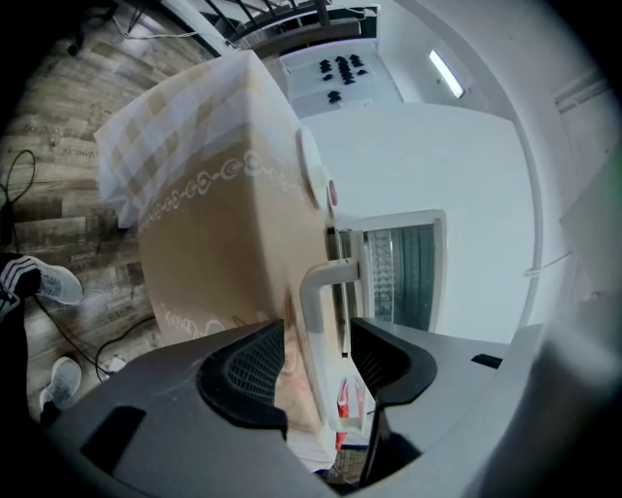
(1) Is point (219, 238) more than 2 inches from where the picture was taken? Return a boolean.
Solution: True
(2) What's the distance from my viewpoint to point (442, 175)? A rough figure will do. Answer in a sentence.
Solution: Seen from the camera, point (442, 175) lies at a depth of 20 inches.
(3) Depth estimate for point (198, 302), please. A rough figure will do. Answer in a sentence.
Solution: Looking through the camera, point (198, 302) is about 4 inches away.
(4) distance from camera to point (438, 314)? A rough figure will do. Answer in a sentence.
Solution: From the lens, point (438, 314) is about 11 inches away.
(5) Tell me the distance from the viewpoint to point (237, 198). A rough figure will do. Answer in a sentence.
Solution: The distance from the camera to point (237, 198) is 4 inches.
